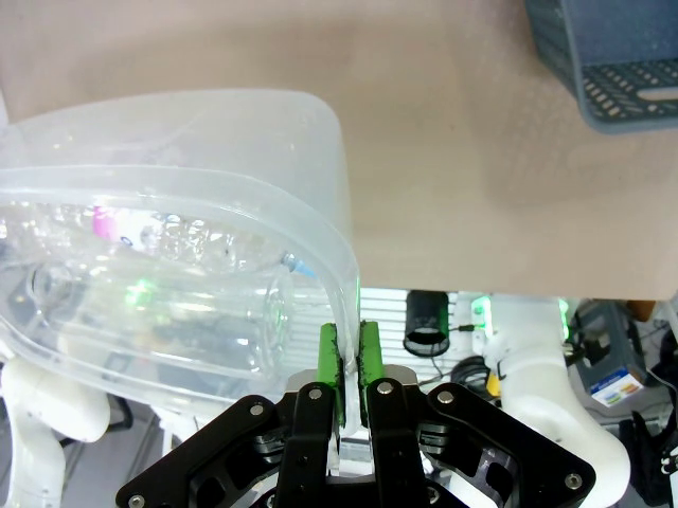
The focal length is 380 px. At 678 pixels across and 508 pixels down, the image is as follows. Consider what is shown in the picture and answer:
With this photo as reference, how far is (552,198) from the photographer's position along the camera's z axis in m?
0.36

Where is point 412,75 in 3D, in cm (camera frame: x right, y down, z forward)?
(6.5, -16.3, 30.8)

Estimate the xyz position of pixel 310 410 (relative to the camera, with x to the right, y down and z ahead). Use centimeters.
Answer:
(-0.8, 4.1, 10.2)

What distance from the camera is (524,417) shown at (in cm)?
45.2

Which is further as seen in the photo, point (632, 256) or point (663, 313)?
point (663, 313)

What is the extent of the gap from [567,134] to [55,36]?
0.57m

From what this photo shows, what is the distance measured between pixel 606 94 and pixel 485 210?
186 mm

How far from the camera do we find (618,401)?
4.272 feet

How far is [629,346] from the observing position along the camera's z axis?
4.319ft

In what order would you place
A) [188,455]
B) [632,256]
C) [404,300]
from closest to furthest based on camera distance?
[188,455] < [632,256] < [404,300]

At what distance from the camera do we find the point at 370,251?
17.74 inches

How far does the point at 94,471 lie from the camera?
251.2cm

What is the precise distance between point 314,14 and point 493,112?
0.18 meters

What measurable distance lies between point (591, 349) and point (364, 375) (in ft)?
5.91

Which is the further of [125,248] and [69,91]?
[69,91]

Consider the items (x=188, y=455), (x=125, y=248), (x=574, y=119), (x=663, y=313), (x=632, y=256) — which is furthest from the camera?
(x=663, y=313)

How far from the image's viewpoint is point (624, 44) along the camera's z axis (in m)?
0.24

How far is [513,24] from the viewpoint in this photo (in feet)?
0.84

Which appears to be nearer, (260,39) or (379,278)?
(260,39)

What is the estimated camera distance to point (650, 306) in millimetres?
1402

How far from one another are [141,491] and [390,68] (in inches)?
13.28

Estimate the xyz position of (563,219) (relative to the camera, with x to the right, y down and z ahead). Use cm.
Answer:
(24.6, -4.6, 37.3)

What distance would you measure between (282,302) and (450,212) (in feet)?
0.75
